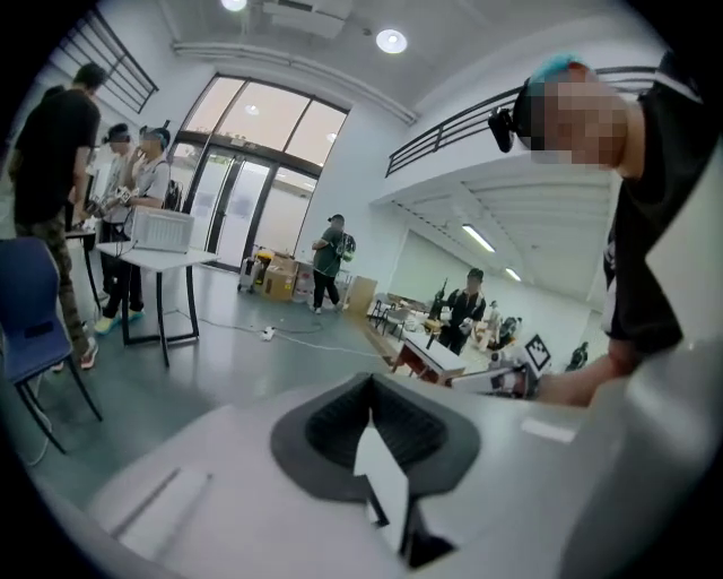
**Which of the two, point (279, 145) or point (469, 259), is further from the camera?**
Point (469, 259)

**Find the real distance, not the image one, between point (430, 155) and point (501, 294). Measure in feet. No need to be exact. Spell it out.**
Seventeen feet

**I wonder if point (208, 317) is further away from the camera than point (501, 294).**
Nope

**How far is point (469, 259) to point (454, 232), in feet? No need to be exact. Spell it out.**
Six feet

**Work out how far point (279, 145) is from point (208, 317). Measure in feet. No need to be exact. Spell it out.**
Twelve feet

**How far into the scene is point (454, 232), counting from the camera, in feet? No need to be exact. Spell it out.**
Thirteen feet

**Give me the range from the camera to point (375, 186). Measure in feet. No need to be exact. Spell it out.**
Eleven feet

